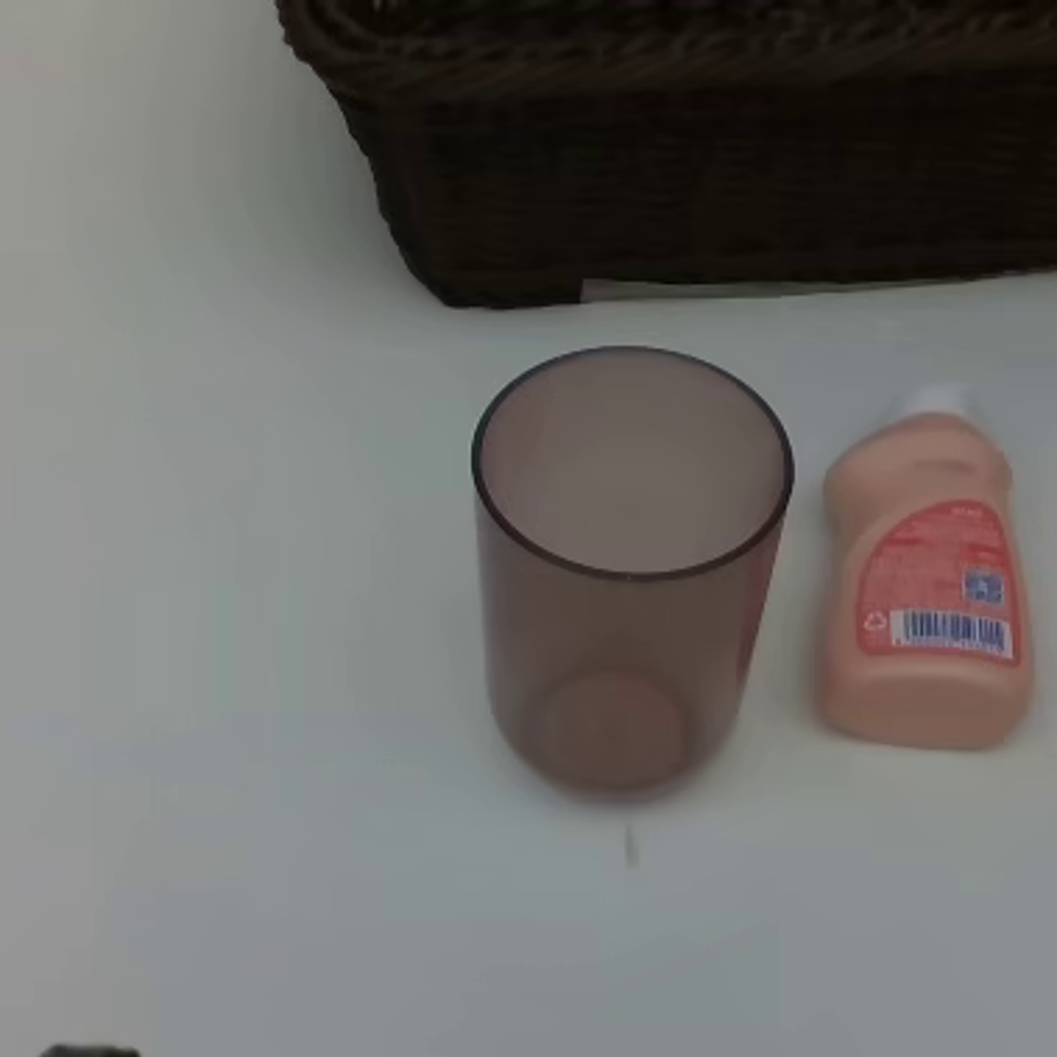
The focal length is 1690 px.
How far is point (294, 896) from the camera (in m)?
0.401
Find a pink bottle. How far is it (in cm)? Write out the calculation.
Position in the image: (927, 656)
Edge pixels: (840, 567), (1019, 567)
Apparent size = 1019 - 840 = 179 px
Physical size ≈ 4.6 cm
Depth = focal length · physical size / apparent size = 1690 · 4.6 / 179 = 43.4 cm
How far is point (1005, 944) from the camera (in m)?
0.403
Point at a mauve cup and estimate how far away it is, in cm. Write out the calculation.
Position in the image: (631, 467)
Edge pixels: (634, 350), (634, 796)
Apparent size = 796 - 350 = 446 px
Physical size ≈ 10.9 cm
Depth = focal length · physical size / apparent size = 1690 · 10.9 / 446 = 41.3 cm
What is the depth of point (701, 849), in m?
0.415
